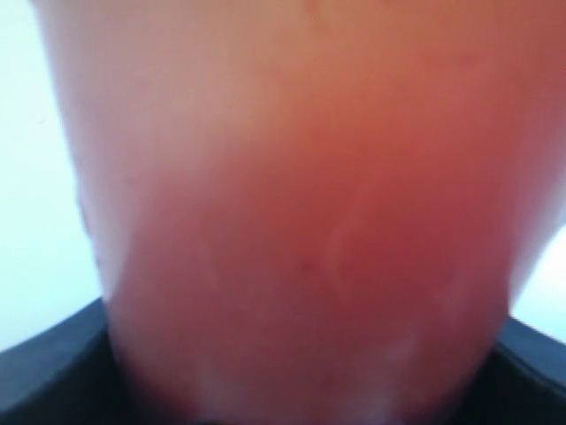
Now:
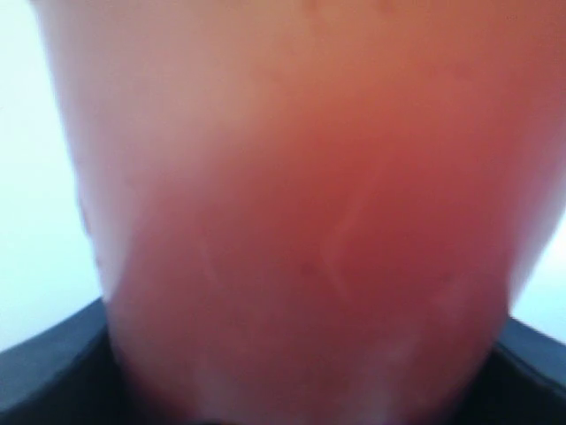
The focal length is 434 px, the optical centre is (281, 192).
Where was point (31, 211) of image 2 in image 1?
[72, 216]
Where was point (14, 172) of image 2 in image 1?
[58, 180]
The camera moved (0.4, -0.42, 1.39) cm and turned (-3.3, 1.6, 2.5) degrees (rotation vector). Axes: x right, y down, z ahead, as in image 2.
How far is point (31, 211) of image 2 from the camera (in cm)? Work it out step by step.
In image 1: (72, 216)
Lens distortion: small
With the camera's turn undone = (72, 216) rotated by (3.3, -1.6, -2.5) degrees = (58, 201)
Shift in x = 58 - 31 = 27 px
Pixels from centre = 58 - 281 = -223 px
Depth = (focal length × move right - pixels from centre × move ahead) / shift = (434 × 0.4 - (-223) × 1.39) / 27 = (173.6 - (-309.97)) / 27 = 483.57 / 27 = 17.9 cm
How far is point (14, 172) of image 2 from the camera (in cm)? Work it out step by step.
In image 1: (58, 180)
Lens distortion: small
With the camera's turn undone = (58, 180) rotated by (3.3, -1.6, -2.5) degrees = (41, 165)
Shift in x = 41 - 14 = 27 px
Pixels from centre = 41 - 281 = -240 px
Depth = (focal length × move right - pixels from centre × move ahead) / shift = (434 × 0.4 - (-240) × 1.39) / 27 = (173.6 - (-333.6)) / 27 = 507.2 / 27 = 18.8 cm
